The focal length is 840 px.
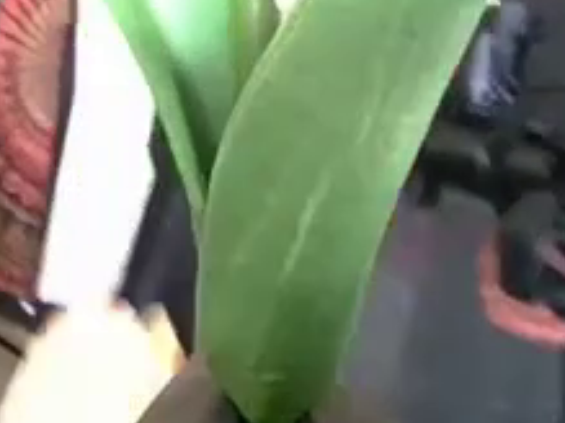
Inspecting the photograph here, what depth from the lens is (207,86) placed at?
0.276 ft

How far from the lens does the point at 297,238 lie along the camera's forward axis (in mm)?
73

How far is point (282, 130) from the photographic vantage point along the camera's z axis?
72mm

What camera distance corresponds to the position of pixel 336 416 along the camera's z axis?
83 mm

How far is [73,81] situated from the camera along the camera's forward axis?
130.29 inches

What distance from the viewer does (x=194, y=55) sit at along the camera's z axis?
0.278 feet

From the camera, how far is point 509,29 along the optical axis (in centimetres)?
58.0

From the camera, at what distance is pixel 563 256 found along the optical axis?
562mm

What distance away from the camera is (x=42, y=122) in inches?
136.09
